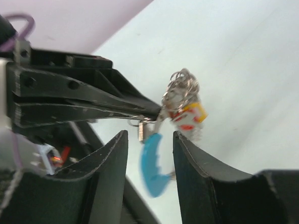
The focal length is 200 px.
Need the closer of pixel x=24, y=70 and the blue strap @ x=152, y=164 to the camera. Tell me briefly.
Pixel x=24, y=70.
how far apart pixel x=110, y=103 and pixel x=77, y=10
Tell me briefly.
Estimated: 65.3cm.
From the blue strap @ x=152, y=164, how far is pixel x=24, y=70? Tell me briefly.
Estimated: 13.3cm.
Give the depth of pixel x=77, y=10 relative to the camera. Tell me briefly.
68.6cm or so.
From where this photo was taken, how far away is pixel x=238, y=184? Tell me briefly.
Depth: 4.2cm.
How far off is pixel x=216, y=157 from whoever took this picture? Tell me briefly.
Depth: 40.8cm.
Pick the nearer of pixel x=20, y=69 and pixel x=167, y=70. Tell me briefly.
Should be pixel x=20, y=69.
I need to know if pixel x=110, y=103 is closer than 25cm to the camera. (yes/no)
yes
